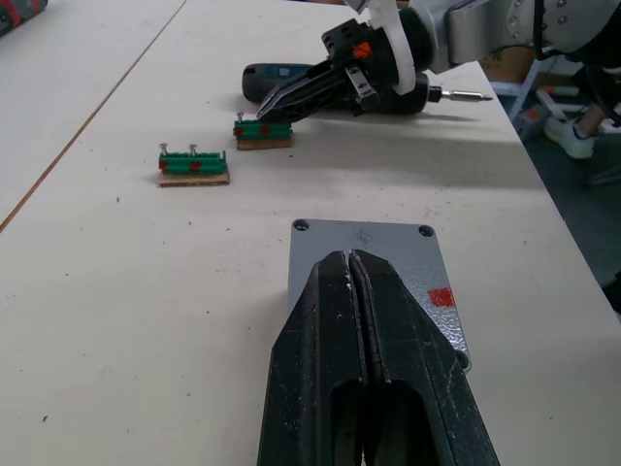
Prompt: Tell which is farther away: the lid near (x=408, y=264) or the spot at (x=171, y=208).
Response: the spot at (x=171, y=208)

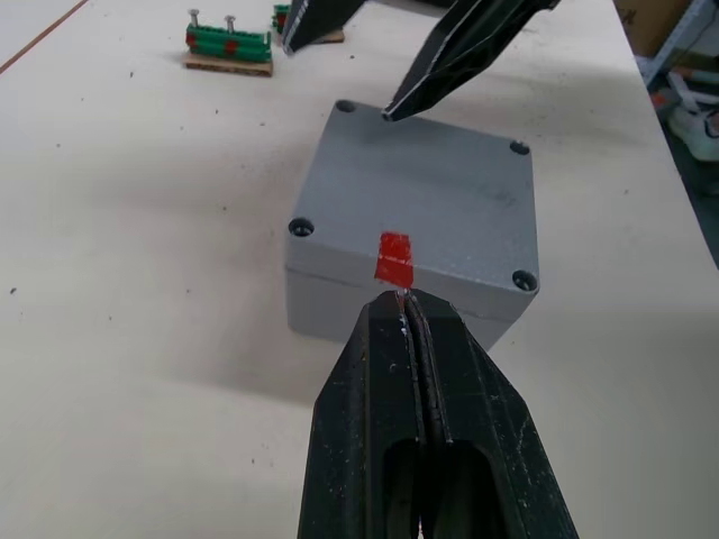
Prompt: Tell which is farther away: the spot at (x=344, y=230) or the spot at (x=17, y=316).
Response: the spot at (x=17, y=316)

